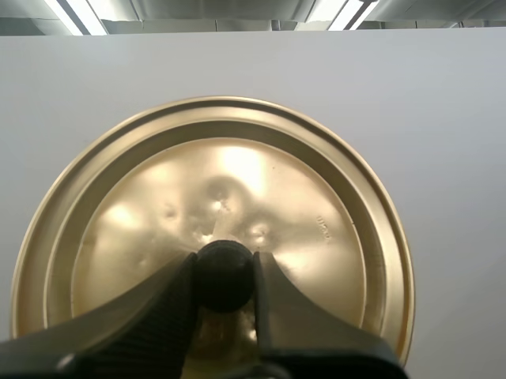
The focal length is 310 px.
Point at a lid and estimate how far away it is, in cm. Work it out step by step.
Position in the image: (194, 173)
Opposite edges: (37, 211), (403, 234)
Span in pixels = sqrt((403 - 37)^2 + (234 - 211)^2) = 367 px
Physical span ≈ 16.5 cm
Depth = focal length * physical span / span in pixels = 310 * 16.5 / 367 = 13.9 cm
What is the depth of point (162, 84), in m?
0.401
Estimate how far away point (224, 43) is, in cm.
41.0
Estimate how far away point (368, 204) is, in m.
0.143
